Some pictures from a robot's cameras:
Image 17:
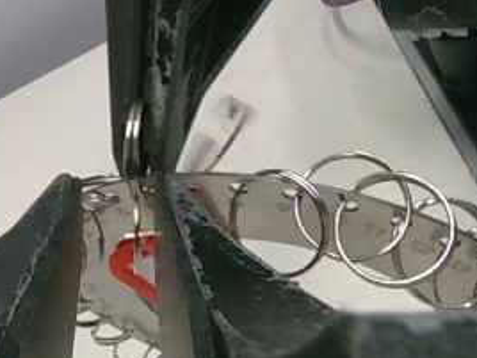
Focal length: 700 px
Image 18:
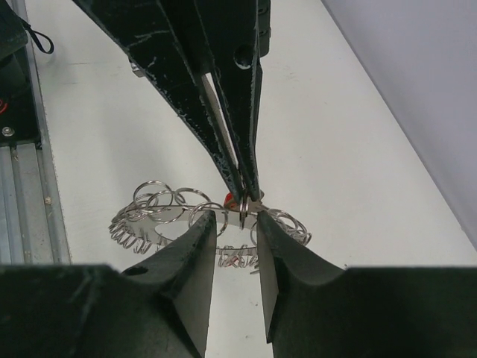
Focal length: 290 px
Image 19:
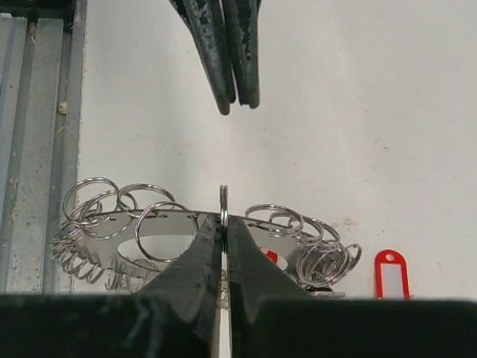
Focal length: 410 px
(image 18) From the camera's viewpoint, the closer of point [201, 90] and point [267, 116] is point [201, 90].
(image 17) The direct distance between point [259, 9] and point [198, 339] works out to 13.2cm.
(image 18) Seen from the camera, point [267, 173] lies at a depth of 50.8cm.
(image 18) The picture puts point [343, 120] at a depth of 62.3cm.
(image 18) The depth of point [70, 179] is 40.5cm.
